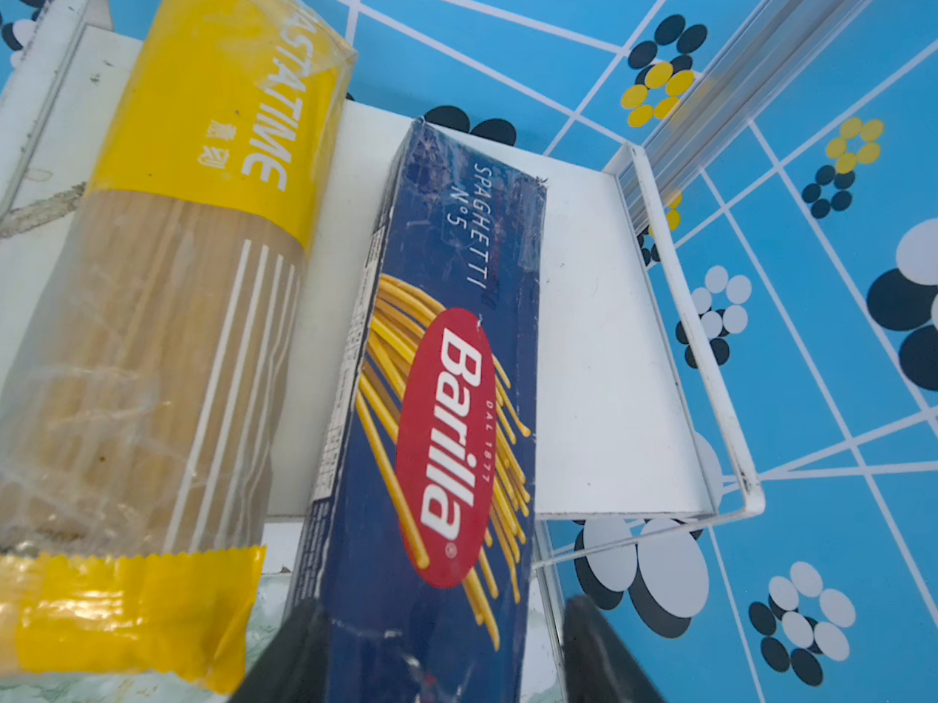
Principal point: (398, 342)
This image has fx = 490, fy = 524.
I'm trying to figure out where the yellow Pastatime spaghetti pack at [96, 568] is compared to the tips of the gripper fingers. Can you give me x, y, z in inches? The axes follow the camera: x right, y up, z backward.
(-2.9, 0.2, -0.5)
